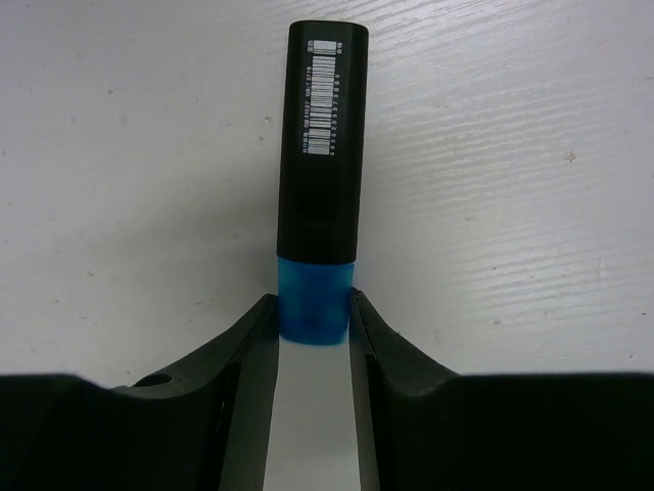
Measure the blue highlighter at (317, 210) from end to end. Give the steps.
Physical size ≈ 10.3 cm
Edge pixels: (310, 344), (329, 21)
Size in pixels = √((329 − 310)² + (344 − 21)²) = 324 px
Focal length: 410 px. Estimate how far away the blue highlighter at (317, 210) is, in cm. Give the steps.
Depth = focal length × physical size ÷ size in pixels = 410 × 10.3 ÷ 324 = 13.0 cm
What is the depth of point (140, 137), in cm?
14.2
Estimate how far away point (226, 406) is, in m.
0.066
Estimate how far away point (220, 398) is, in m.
0.063
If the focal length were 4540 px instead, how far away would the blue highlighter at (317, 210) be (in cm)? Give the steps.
Depth = focal length × physical size ÷ size in pixels = 4540 × 10.3 ÷ 324 = 144.3 cm
